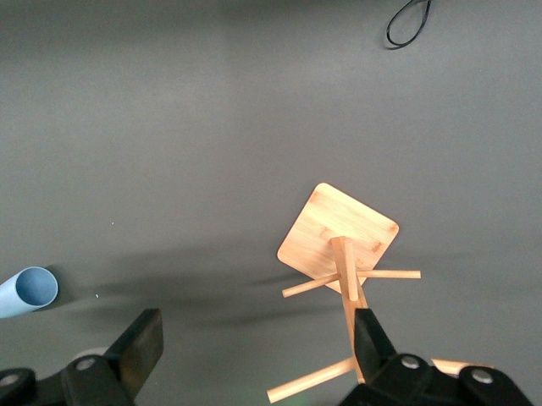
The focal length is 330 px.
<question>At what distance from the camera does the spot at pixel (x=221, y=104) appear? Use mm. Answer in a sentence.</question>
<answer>In this image, the depth of the spot at pixel (x=221, y=104) is roughly 551 millimetres.</answer>
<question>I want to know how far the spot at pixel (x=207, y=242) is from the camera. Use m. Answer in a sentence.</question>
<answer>Measured from the camera, the spot at pixel (x=207, y=242) is 0.607 metres away.</answer>
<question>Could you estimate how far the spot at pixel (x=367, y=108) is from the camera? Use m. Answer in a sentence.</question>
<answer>From the viewpoint of this photo, the spot at pixel (x=367, y=108) is 0.532 metres away.</answer>
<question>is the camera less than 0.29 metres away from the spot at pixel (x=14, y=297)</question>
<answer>no</answer>
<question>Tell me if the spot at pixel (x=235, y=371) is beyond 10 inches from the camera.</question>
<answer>yes</answer>
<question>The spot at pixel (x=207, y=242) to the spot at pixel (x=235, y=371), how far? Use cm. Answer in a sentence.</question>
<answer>The distance of the spot at pixel (x=207, y=242) from the spot at pixel (x=235, y=371) is about 28.0 centimetres.</answer>
